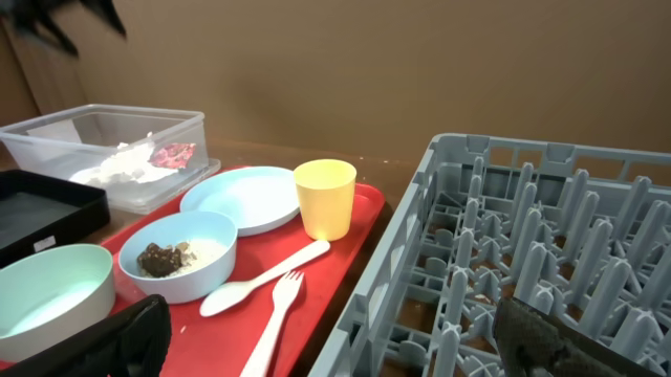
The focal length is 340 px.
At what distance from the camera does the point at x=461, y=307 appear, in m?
Looks like 0.272 metres.
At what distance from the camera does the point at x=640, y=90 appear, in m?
Looks like 0.462 metres.
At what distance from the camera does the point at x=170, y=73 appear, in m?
Looks like 0.753 metres.
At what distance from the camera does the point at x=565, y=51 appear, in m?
Looks like 0.475 metres.
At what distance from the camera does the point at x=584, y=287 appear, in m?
Looks like 0.311 metres.
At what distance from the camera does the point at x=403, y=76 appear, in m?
Looks like 0.572 metres.
